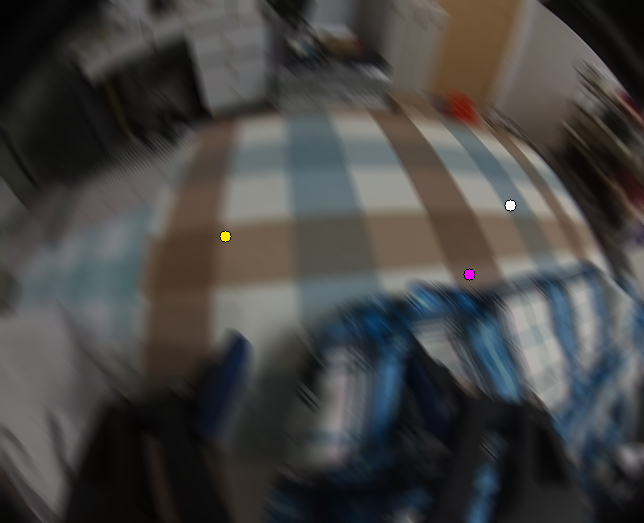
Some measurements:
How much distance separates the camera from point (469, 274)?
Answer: 15.9 centimeters
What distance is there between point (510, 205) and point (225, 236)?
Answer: 27.8 centimeters
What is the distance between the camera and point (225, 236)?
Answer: 16.2 centimeters
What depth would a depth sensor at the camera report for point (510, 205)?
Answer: 20.3 centimeters
